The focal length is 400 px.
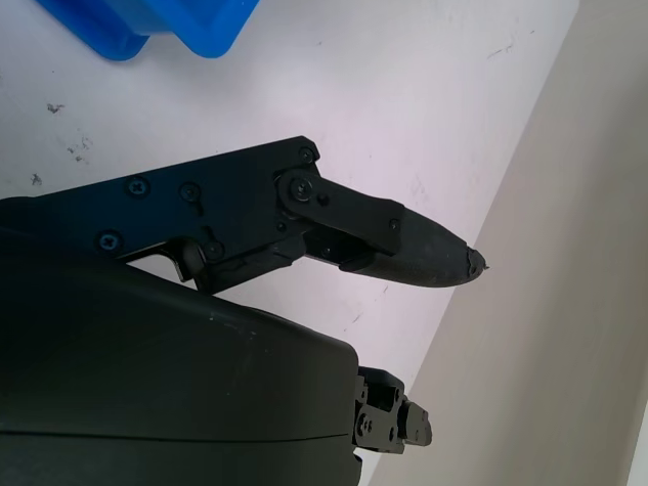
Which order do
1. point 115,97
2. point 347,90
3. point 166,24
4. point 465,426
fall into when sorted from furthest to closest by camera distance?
point 465,426 > point 347,90 > point 115,97 > point 166,24

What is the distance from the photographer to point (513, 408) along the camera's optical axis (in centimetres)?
50.6

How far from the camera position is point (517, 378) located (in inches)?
20.35

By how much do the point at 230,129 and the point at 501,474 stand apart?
50.8cm

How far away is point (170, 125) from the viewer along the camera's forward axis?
206 mm

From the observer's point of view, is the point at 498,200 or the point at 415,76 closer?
the point at 415,76

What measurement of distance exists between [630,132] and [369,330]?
1.695 ft

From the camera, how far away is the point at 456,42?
423 mm

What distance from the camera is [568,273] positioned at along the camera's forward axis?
0.543 m

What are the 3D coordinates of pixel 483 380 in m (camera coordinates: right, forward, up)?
(0.213, 0.530, -0.183)

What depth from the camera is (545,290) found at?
1.788 ft

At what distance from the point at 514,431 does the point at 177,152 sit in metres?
0.511

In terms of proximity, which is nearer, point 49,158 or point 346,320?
point 49,158

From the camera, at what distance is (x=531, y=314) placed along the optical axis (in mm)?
539

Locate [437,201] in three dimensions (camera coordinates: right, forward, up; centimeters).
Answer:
(13.2, 46.6, 4.9)

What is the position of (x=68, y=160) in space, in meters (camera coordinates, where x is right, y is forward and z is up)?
(-0.111, 0.174, 0.036)

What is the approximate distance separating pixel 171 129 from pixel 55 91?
2.05 inches

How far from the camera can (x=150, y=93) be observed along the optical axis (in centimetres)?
19.6

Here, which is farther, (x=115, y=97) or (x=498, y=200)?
(x=498, y=200)

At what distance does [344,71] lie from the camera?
303 mm

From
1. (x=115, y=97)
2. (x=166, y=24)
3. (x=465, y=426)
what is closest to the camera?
(x=166, y=24)

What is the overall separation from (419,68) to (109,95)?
29.1 cm

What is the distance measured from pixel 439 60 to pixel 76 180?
35.8cm
